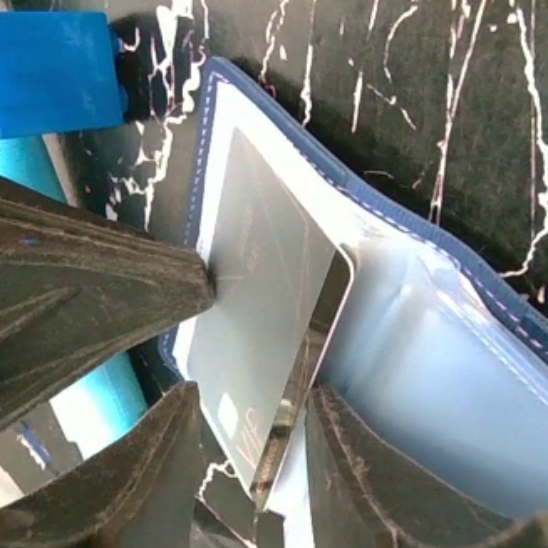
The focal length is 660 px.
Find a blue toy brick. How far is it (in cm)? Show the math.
Position in the image: (31, 71)
Edge pixels: (28, 13), (39, 133)
Size in pixels = √((39 − 28)² + (133 − 13)²) = 121 px
Actual size ≈ 3.1 cm
Distance from the camera = focal length × actual size / size in pixels = 660 × 3.1 / 121 = 16.9 cm
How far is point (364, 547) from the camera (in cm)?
6.8
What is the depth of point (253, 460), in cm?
17.1
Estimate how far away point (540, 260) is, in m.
0.115
